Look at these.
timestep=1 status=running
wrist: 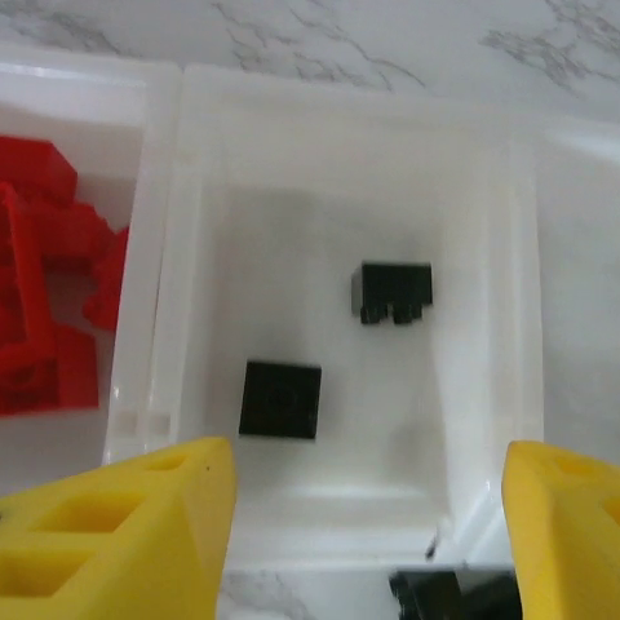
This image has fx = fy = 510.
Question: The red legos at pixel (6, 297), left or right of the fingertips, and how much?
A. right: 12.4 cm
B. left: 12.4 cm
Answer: B

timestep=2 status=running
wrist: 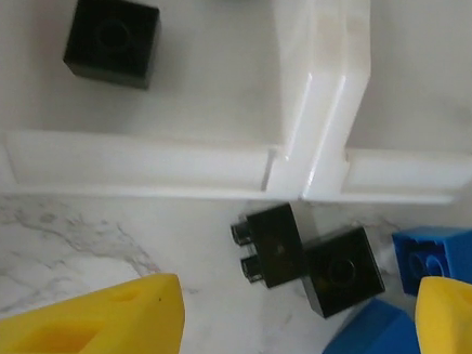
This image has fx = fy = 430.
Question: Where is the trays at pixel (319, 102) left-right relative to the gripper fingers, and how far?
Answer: right: 0.6 cm

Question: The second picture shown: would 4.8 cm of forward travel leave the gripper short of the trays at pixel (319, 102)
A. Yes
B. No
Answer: A

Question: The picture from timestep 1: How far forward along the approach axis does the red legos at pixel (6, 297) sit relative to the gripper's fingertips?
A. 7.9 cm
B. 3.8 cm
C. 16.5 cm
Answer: A

